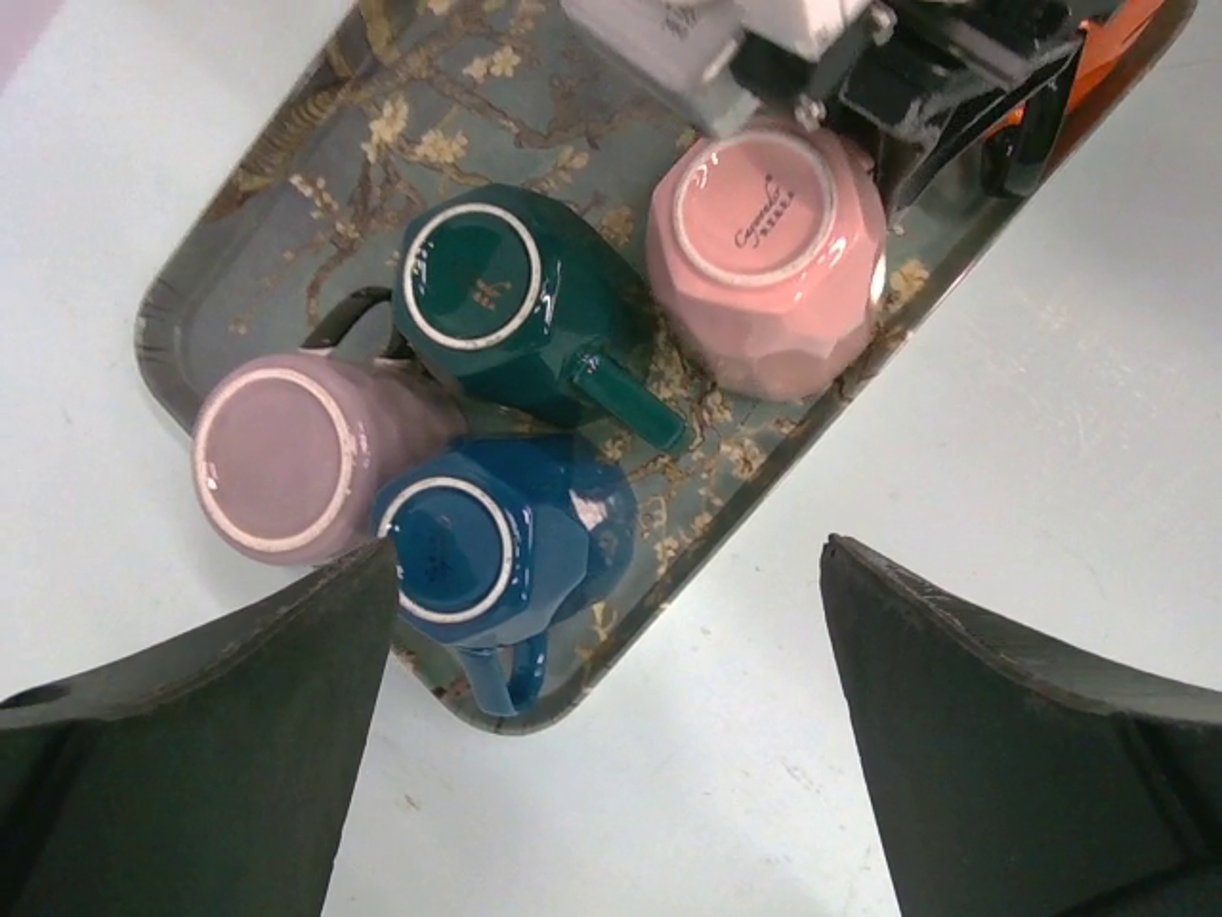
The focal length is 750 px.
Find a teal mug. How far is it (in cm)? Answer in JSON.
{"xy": [516, 300], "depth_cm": 23.5}
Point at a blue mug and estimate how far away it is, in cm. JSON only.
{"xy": [510, 533], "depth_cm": 23.4}
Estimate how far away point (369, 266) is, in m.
0.372
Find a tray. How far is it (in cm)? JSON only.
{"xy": [430, 100], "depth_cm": 36.7}
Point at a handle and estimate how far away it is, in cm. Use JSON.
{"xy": [503, 696], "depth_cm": 29.1}
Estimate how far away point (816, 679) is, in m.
0.324
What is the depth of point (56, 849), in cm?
6.1
